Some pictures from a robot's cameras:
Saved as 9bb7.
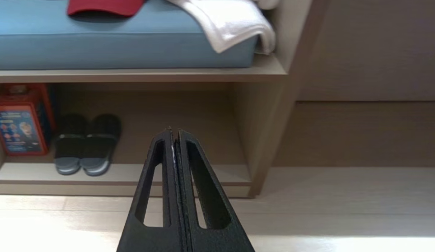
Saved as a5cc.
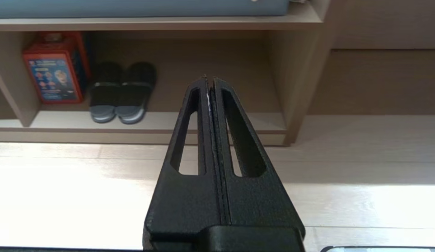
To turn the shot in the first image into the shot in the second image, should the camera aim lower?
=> Yes
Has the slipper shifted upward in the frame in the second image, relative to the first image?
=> Yes
